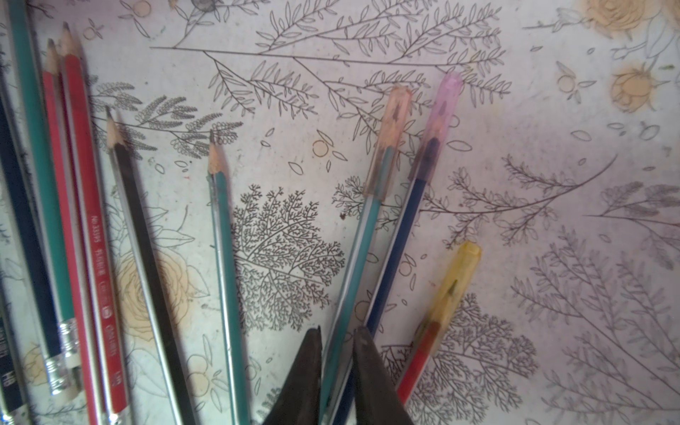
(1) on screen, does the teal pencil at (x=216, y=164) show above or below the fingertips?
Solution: above
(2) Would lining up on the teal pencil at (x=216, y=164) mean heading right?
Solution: no
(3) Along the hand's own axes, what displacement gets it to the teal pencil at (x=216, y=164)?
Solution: left by 5.5 cm, up by 5.6 cm, forward by 4.2 cm
